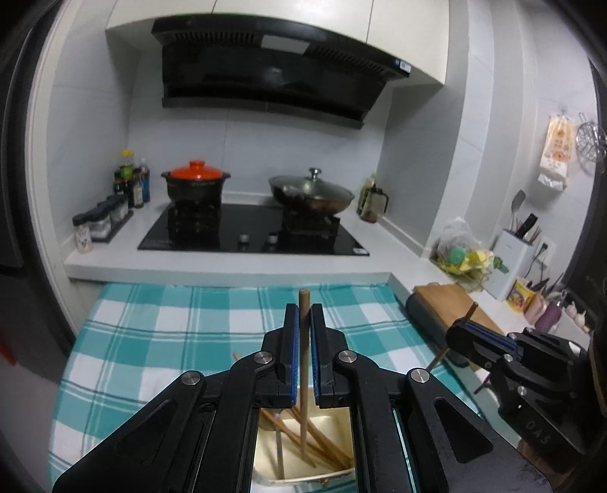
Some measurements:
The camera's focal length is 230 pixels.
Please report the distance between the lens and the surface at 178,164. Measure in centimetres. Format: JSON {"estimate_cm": 90.2}
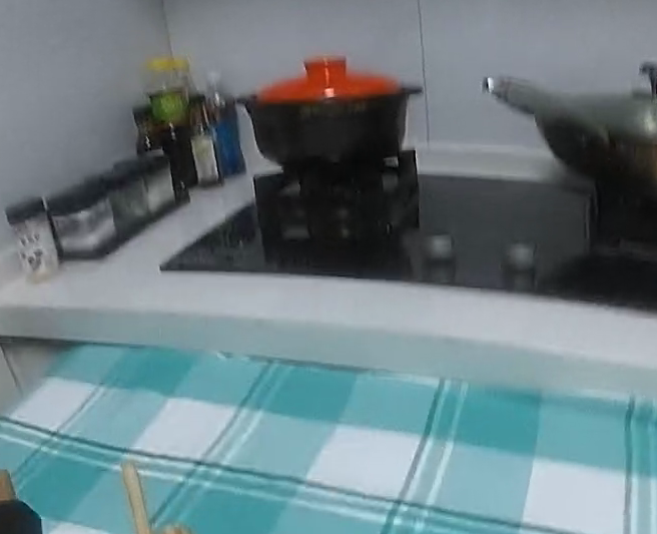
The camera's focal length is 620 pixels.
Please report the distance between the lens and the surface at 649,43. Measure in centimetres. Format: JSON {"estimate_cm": 85.7}
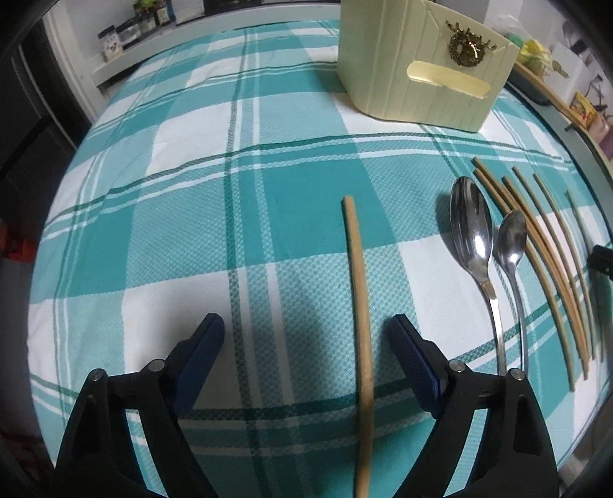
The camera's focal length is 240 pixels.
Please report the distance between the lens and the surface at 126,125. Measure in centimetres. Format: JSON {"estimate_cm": 20.1}
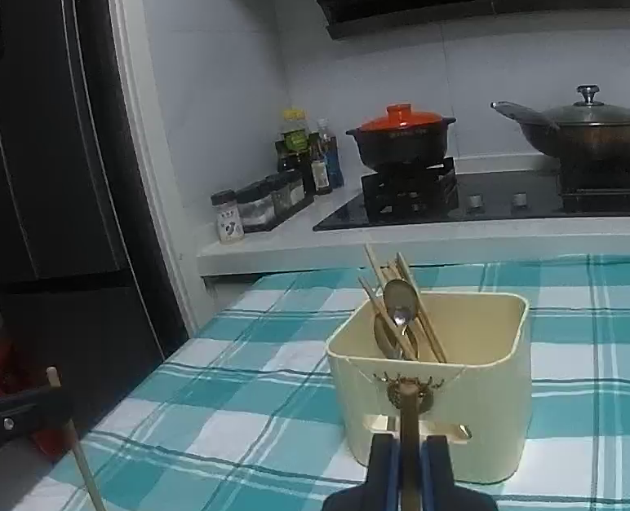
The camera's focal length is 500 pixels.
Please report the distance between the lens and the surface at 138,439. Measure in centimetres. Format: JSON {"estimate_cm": 56.1}
